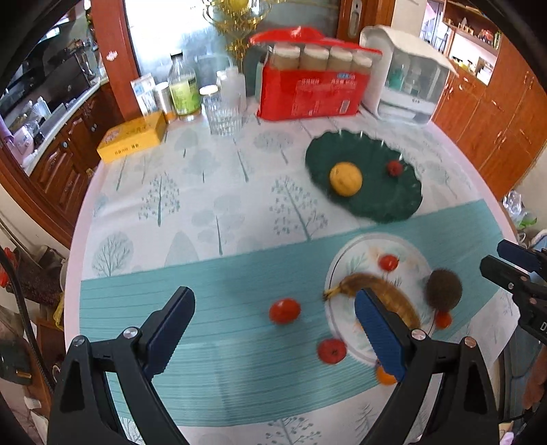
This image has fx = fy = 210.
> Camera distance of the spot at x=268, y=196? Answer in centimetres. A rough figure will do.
Looks like 34 cm.
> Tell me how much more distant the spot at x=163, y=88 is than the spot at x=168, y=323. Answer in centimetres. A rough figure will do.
Estimated 30 cm.
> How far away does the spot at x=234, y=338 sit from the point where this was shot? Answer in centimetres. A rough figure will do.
Around 23 cm.
